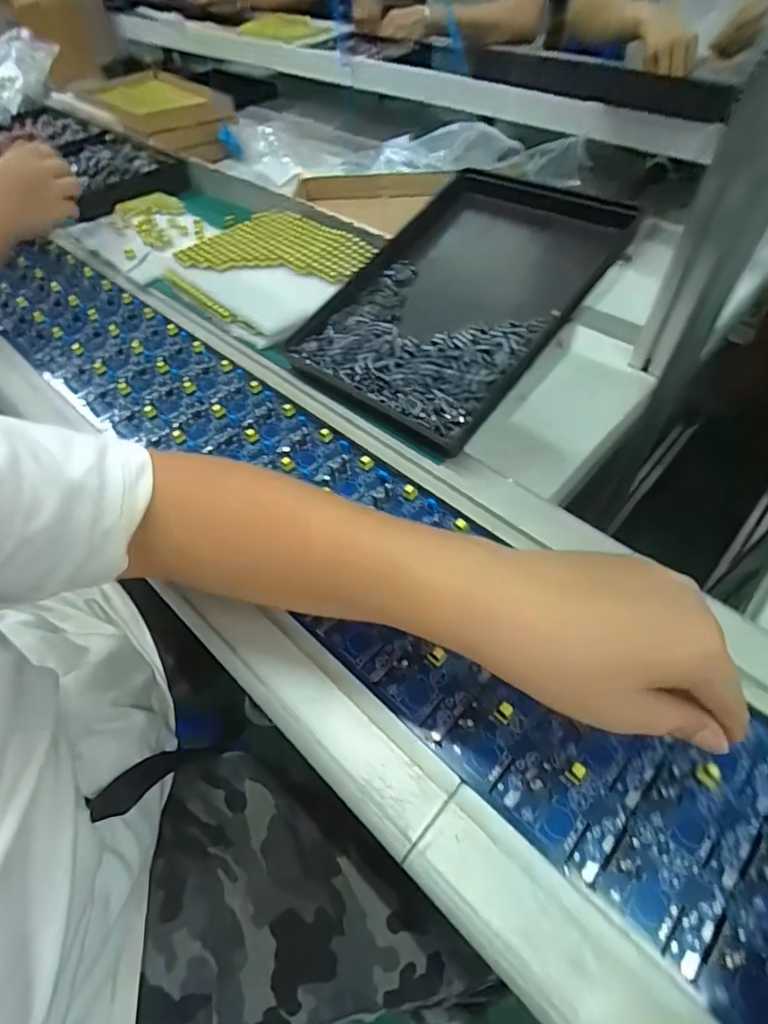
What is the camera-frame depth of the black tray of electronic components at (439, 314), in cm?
46.5
